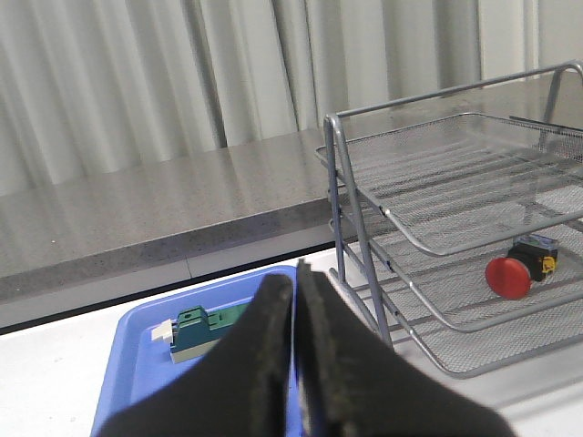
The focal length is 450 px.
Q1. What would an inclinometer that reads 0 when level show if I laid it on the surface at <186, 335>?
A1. 84 deg

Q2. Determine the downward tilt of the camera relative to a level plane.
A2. 24 deg

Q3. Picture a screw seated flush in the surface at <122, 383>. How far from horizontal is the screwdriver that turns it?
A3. 27 deg

